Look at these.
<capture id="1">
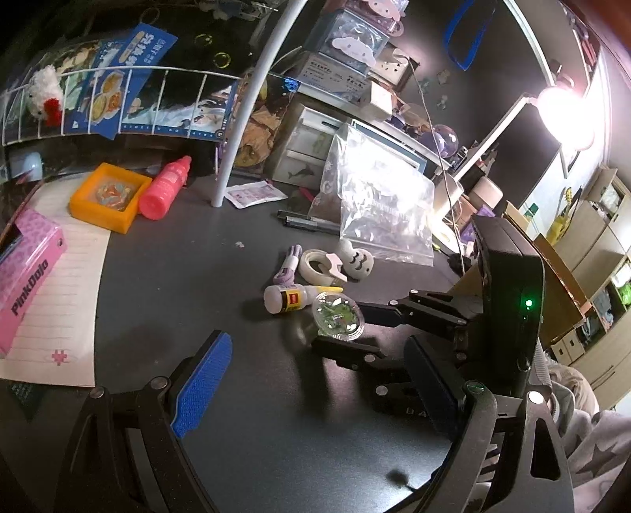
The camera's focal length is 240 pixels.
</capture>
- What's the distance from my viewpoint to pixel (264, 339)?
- Roughly 17.3cm
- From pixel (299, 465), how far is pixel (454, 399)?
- Roughly 11.1cm
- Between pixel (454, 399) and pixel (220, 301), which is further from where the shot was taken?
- Pixel (220, 301)
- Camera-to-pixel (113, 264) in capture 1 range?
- Roughly 14.7cm
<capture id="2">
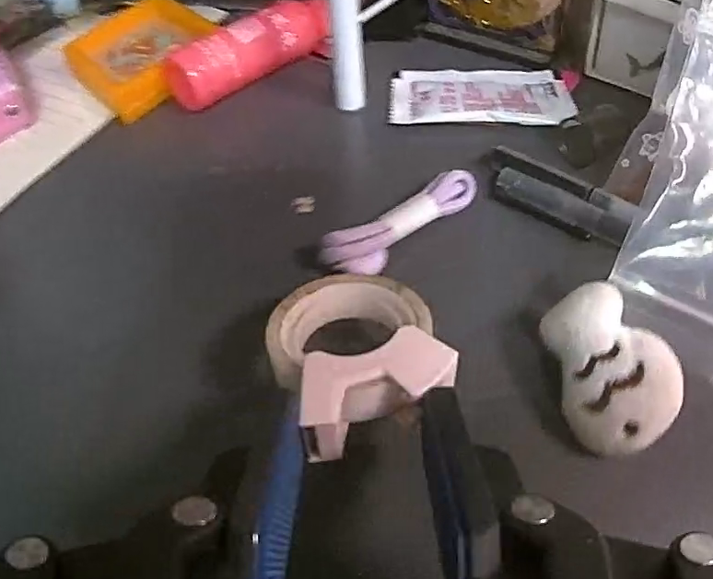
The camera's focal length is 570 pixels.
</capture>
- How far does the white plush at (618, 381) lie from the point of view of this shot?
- Roughly 13.1cm
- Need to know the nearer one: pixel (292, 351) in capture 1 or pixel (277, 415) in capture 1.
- Pixel (277, 415) in capture 1
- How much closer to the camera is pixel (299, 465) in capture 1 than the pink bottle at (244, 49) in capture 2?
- 13.0cm
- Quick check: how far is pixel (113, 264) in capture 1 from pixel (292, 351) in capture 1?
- Roughly 16.2cm
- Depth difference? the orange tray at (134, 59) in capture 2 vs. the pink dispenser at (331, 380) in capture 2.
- Roughly 14.3cm
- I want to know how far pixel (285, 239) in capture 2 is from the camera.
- Roughly 20.0cm
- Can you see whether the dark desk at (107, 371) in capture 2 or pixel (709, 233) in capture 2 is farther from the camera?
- The dark desk at (107, 371) in capture 2
